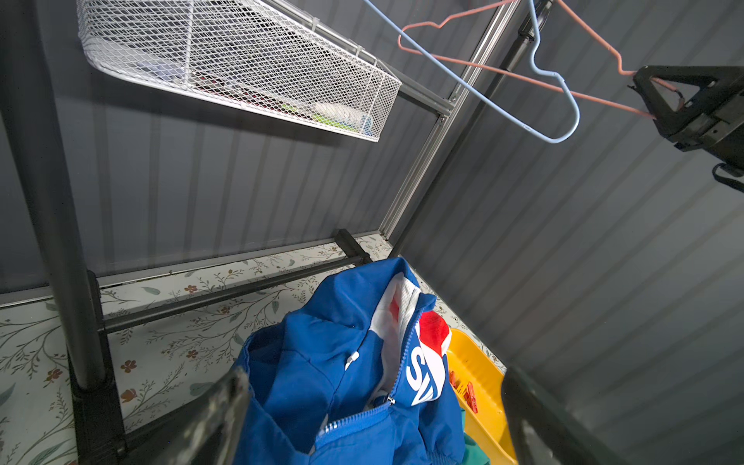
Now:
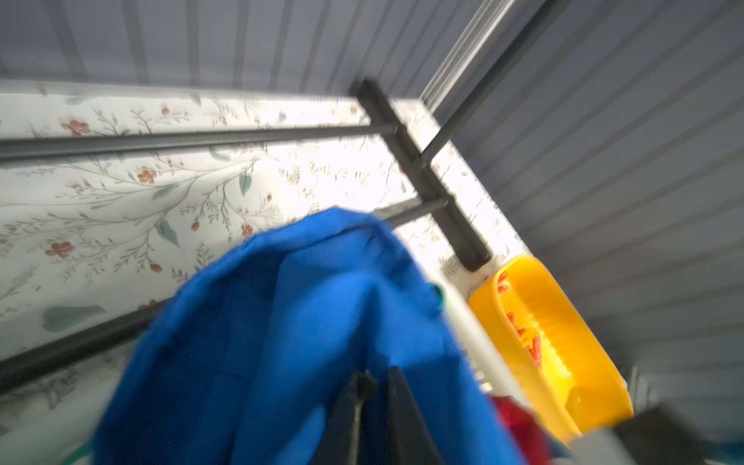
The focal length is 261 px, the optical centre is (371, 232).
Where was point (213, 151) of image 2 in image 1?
[257, 291]
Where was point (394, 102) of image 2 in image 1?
[360, 239]
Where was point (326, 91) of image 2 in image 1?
[316, 240]
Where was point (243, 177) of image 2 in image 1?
[274, 302]
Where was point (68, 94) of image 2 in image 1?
[184, 271]
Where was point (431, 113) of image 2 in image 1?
[387, 238]
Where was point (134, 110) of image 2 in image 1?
[215, 274]
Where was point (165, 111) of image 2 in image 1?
[230, 271]
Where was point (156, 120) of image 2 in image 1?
[226, 277]
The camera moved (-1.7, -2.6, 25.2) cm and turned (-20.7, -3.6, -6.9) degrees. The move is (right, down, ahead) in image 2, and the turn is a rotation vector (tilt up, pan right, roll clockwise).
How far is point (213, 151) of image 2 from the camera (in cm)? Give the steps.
Same point in image 1: (257, 291)
Lens distortion: small
Without the rotation = (257, 291) rotated by (20.7, 3.6, 6.9) degrees = (276, 183)
Shift in x = 276 - 213 = 63 px
Pixels from centre = 276 - 371 = -95 px
Depth = (focal length * move right - pixels from centre * move ahead) / shift = (261 * (-1.7) - (-95) * 25.2) / 63 = (-443.7 - (-2394)) / 63 = 1950.3 / 63 = 31.0 cm
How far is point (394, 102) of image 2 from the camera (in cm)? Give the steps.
Same point in image 1: (360, 239)
Lens distortion: small, but non-square pixels can throw off triangulation
Depth by eye ~ 59.6 cm
